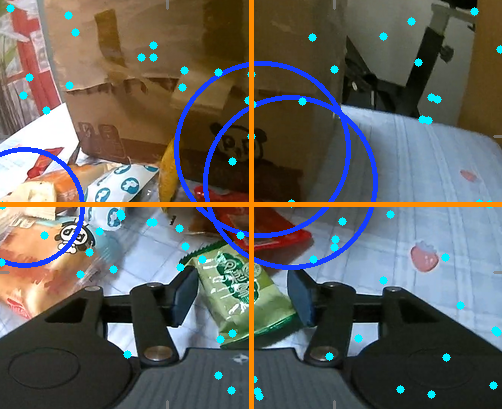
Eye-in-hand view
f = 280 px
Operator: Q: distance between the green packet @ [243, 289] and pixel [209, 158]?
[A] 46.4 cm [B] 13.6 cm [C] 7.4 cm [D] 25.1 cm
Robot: [B]
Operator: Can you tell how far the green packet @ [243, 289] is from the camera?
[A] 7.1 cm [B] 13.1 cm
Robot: [B]
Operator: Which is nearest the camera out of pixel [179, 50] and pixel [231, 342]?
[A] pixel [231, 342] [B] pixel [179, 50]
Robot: [A]
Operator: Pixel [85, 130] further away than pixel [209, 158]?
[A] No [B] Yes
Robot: [B]
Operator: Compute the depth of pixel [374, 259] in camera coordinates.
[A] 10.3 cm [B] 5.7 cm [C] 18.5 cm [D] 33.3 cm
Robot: [C]
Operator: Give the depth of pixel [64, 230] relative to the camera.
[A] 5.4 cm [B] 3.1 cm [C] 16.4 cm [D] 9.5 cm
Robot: [C]
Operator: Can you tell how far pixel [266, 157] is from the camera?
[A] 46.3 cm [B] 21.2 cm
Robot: [B]
